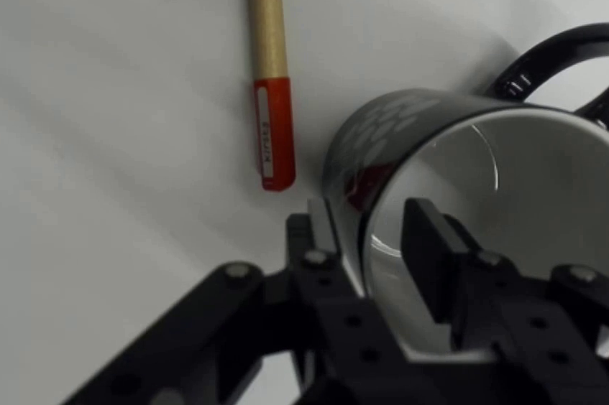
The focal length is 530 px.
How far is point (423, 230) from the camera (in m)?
0.16
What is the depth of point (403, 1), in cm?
22.2
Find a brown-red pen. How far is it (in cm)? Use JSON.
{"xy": [269, 51], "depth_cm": 21.4}
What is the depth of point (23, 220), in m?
0.24
